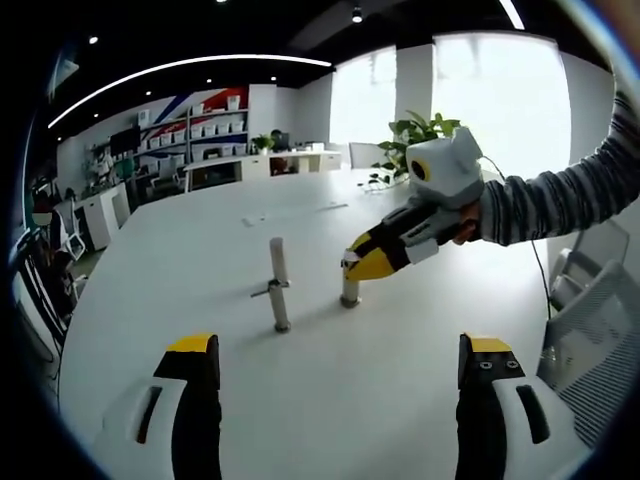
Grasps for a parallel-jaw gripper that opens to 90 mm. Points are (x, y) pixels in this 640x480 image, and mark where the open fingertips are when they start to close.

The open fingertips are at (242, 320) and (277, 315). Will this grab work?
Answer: No

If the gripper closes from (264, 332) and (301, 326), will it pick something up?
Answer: No

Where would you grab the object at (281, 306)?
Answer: [[261, 309], [295, 304]]

